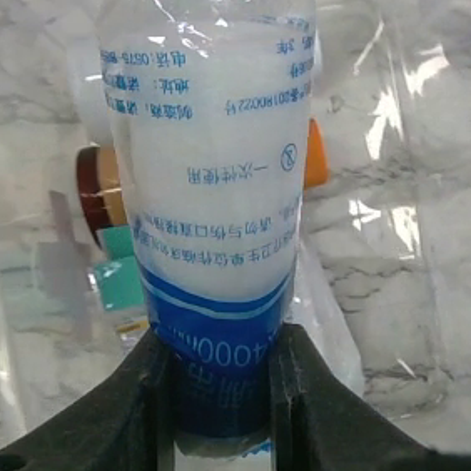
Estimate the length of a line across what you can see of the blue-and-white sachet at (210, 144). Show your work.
True size ≈ 3.2 cm
Endpoints: (118, 153), (306, 135)
Size in pixels = sqrt((306 - 118)^2 + (153 - 135)^2) = 189 px
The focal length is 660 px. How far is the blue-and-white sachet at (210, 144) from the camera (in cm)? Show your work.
Distance from the camera = focal length * true size / size in pixels = 660 * 3.2 / 189 = 11.2 cm
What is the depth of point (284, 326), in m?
0.134
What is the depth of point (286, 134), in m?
0.106
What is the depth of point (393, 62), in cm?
29.7
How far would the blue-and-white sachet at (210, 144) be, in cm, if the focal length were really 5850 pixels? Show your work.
Distance from the camera = focal length * true size / size in pixels = 5850 * 3.2 / 189 = 99.0 cm
